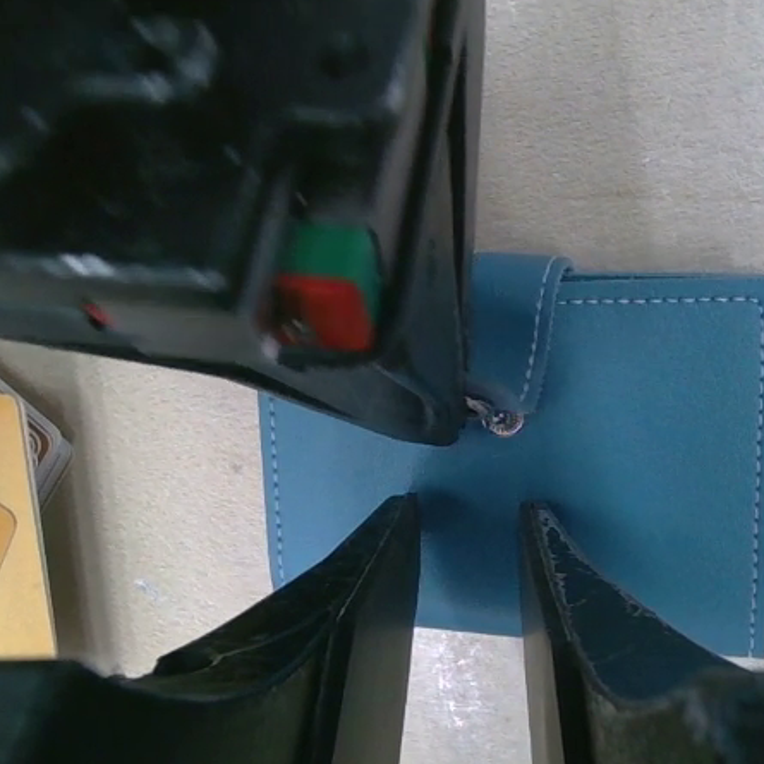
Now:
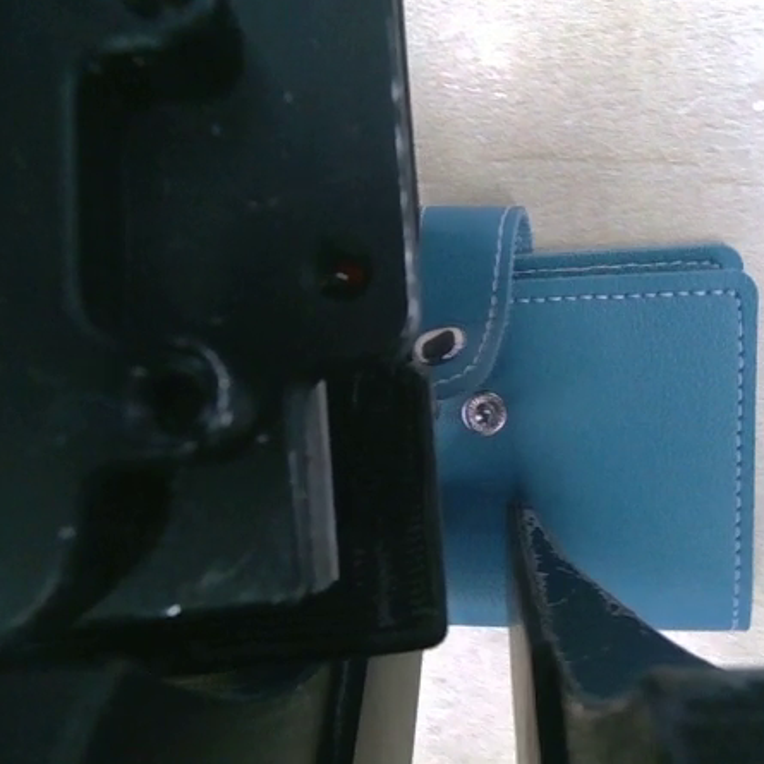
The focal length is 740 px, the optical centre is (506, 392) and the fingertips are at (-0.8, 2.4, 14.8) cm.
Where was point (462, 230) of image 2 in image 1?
[514, 278]
